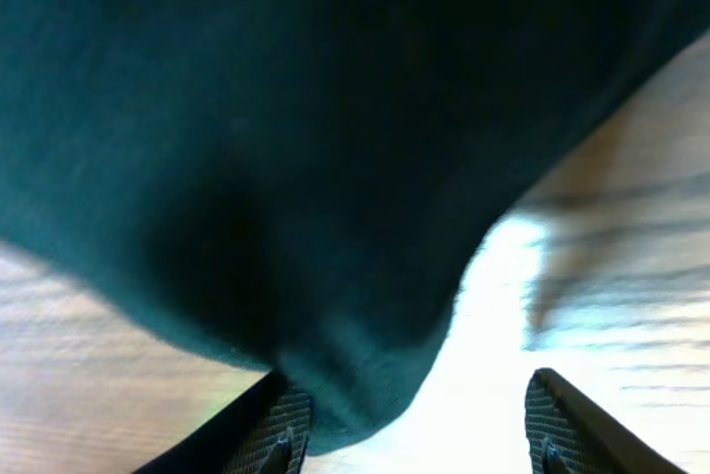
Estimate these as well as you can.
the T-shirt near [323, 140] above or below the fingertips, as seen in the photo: above
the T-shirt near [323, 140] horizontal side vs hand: left
